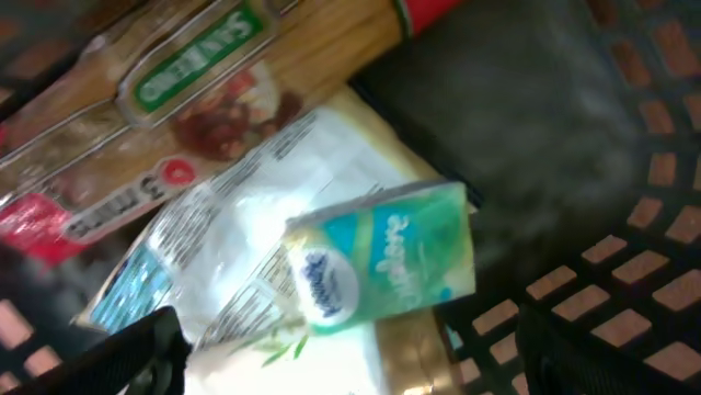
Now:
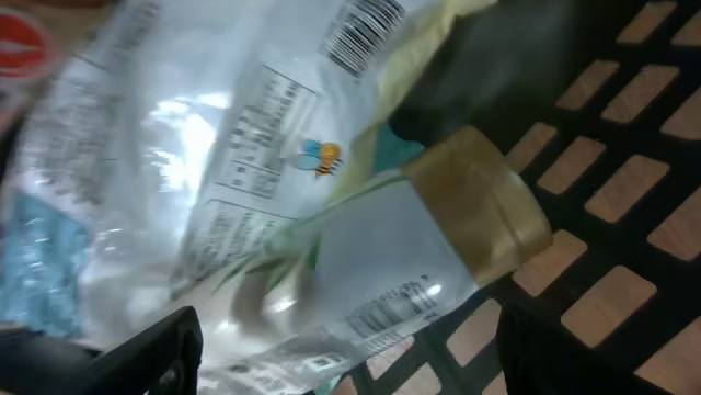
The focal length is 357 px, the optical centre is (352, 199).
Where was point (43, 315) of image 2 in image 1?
[119, 321]
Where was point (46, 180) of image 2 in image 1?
[161, 243]
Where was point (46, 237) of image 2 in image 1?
[146, 278]
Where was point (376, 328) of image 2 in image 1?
out of view
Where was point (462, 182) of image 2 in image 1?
[410, 327]
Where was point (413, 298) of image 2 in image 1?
out of view
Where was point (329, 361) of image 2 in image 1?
out of view
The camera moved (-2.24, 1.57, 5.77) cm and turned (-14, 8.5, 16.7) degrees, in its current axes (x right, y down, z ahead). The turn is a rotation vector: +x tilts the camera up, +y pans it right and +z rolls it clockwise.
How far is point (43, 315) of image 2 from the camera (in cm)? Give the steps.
Same point in image 1: (119, 321)
Lens distortion: small
With the camera's turn undone = (119, 321) rotated by (14, -8.5, -16.7) degrees = (94, 308)
Disparity in x = 94 − 43 = 51 px
Pixels from centre = 94 − 352 = -258 px
Depth = (focal length × move right − pixels from centre × move ahead) / disparity = (357 × (-2.24) − (-258) × 5.77) / 51 = (-799.68 − (-1488.66)) / 51 = 688.98 / 51 = 13.5 cm
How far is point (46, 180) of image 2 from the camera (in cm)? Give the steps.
Same point in image 1: (161, 243)
Lens distortion: small
With the camera's turn undone = (161, 243) rotated by (14, -8.5, -16.7) degrees = (102, 222)
Disparity in x = 102 − 46 = 56 px
Pixels from centre = 102 − 352 = -250 px
Depth = (focal length × move right − pixels from centre × move ahead) / disparity = (357 × (-2.24) − (-250) × 5.77) / 56 = (-799.68 − (-1442.5)) / 56 = 642.82 / 56 = 11.5 cm
